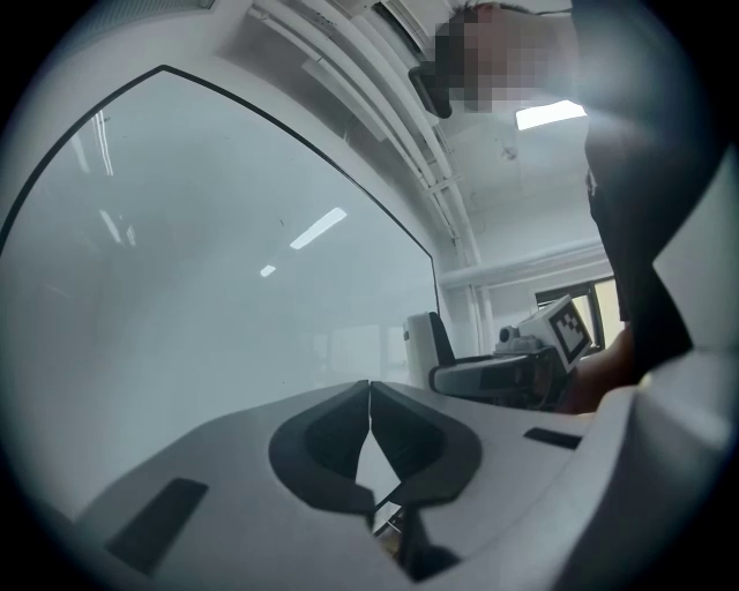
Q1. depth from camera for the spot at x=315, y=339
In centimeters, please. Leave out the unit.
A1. 28.1

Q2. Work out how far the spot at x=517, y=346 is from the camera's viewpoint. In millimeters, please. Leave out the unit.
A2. 161

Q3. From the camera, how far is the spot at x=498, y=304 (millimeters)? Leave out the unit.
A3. 1981

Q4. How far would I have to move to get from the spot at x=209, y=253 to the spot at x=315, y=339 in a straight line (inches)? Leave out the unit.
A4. 8.0

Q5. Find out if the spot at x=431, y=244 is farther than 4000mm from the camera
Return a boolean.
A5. false

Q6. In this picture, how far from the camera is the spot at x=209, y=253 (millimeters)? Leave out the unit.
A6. 174

